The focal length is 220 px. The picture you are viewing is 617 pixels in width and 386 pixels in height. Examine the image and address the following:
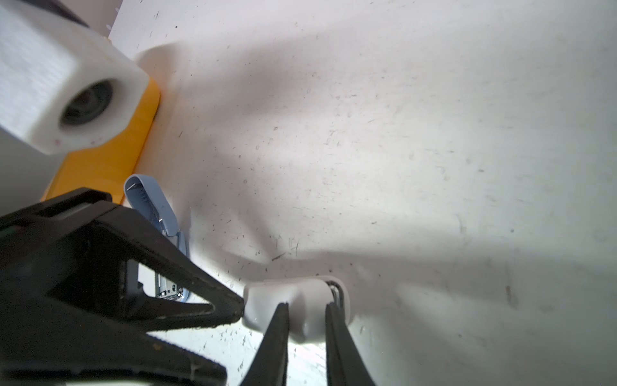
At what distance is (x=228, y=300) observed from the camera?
113 mm

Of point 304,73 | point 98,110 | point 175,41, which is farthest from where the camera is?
point 175,41

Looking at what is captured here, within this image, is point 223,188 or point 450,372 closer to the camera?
point 450,372

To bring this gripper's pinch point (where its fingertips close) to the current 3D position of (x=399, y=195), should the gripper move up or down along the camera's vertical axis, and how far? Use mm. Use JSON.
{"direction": "up", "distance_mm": 47}

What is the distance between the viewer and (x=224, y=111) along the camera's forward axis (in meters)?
0.214

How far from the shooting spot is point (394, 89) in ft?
0.443

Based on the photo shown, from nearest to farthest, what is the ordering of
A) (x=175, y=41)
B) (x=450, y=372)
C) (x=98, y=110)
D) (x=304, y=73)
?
(x=98, y=110) → (x=450, y=372) → (x=304, y=73) → (x=175, y=41)

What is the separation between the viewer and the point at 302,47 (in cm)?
18.2

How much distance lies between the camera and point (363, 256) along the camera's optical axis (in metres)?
0.123

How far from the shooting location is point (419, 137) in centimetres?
12.2

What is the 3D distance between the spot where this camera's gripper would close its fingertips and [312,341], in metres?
0.015

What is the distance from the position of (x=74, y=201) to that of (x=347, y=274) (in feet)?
0.488

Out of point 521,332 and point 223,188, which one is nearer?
point 521,332

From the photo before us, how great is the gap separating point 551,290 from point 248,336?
16.1cm

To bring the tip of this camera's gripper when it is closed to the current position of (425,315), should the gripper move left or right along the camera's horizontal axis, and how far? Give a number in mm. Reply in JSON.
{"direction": "right", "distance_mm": 58}

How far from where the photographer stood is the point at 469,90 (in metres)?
0.116

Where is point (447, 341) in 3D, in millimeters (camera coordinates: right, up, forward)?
(64, -65, 98)

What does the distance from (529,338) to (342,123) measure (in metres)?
0.132

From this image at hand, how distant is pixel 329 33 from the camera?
0.172 meters

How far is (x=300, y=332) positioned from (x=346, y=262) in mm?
45

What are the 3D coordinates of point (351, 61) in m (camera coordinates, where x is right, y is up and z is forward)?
(0.031, 0.086, 0.156)

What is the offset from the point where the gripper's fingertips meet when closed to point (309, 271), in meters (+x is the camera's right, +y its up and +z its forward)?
(0.003, 0.003, 0.042)

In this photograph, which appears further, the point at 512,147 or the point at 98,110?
the point at 512,147

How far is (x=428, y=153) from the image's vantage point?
4.63 inches

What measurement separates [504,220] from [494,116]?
49 millimetres

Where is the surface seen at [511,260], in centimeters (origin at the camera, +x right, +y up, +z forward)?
(8.8, -2.9, 9.4)

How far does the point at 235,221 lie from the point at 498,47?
194 millimetres
